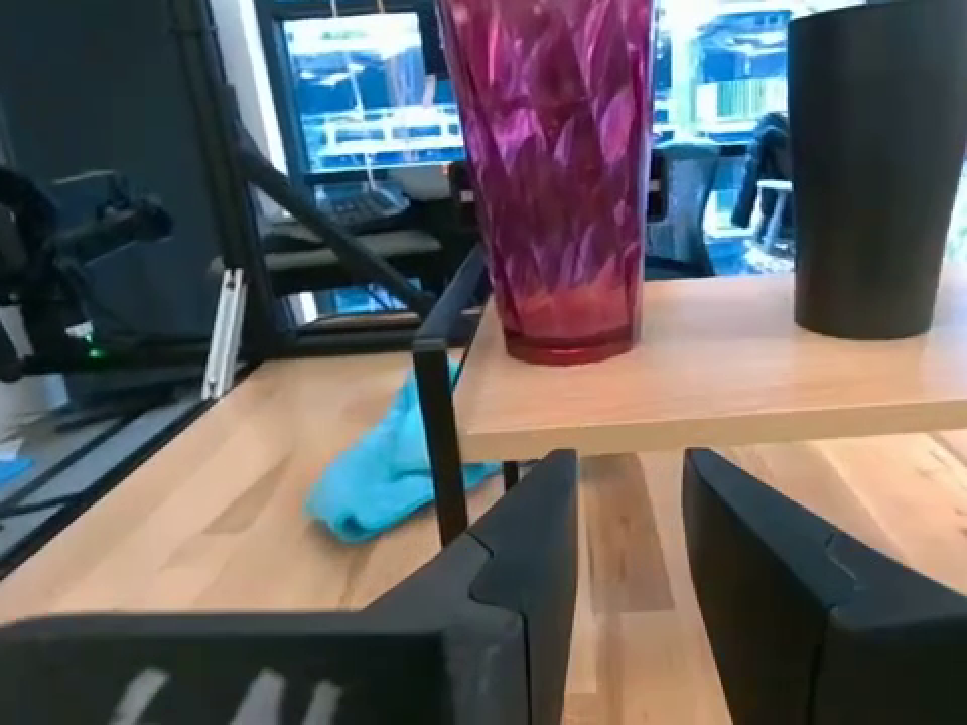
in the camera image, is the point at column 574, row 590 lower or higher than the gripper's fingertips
In the camera image, the point at column 574, row 590 appears lower than the gripper's fingertips.
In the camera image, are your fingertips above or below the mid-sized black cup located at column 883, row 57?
In the camera image, the fingertips are below the mid-sized black cup located at column 883, row 57.
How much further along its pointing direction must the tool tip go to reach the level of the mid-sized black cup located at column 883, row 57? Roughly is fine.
The mid-sized black cup: 161 millimetres.
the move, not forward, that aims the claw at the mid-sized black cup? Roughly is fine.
I'd say 100 millimetres right and 77 millimetres up.
